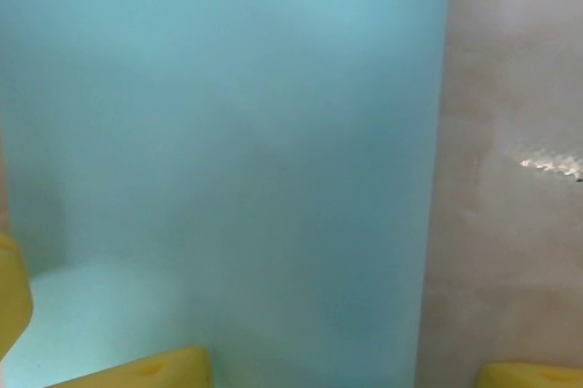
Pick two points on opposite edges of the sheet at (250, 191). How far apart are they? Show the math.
True size ≈ 7.8 cm
Edges: (9, 191), (430, 191)
Size in pixels = 430 − 9 = 421 px
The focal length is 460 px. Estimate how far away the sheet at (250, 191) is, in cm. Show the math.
Distance from the camera = focal length × true size ÷ size in pixels = 460 × 7.8 ÷ 421 = 8.5 cm
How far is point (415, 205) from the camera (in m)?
0.077
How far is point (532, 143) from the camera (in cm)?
7.3
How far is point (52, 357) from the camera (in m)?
0.093
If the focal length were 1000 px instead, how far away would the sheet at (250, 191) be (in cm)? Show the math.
Distance from the camera = focal length × true size ÷ size in pixels = 1000 × 7.8 ÷ 421 = 18.5 cm
